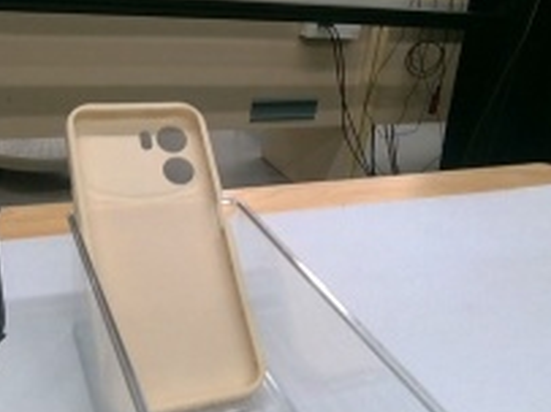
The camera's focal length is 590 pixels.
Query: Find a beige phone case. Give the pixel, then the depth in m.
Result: x=166, y=256, 0.31 metres
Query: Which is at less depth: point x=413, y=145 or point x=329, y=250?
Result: point x=329, y=250
